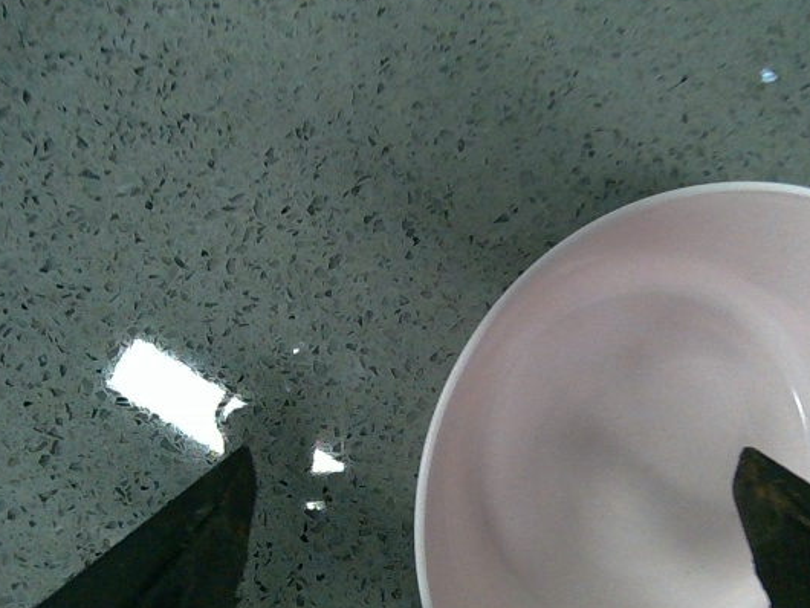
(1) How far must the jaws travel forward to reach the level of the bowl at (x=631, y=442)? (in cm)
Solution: 3.6 centimetres
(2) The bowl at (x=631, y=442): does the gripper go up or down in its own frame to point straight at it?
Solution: down
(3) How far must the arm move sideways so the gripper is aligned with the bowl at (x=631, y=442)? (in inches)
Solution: 1.5 inches right
